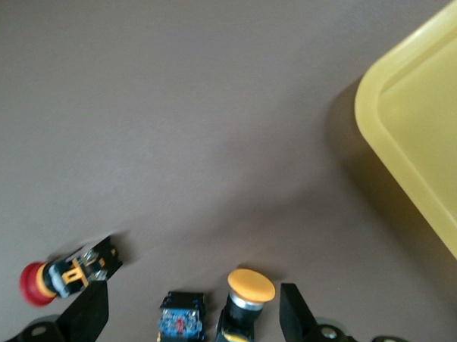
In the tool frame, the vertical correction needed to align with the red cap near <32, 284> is 3 cm down.
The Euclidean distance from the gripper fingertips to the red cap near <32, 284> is 16 cm.
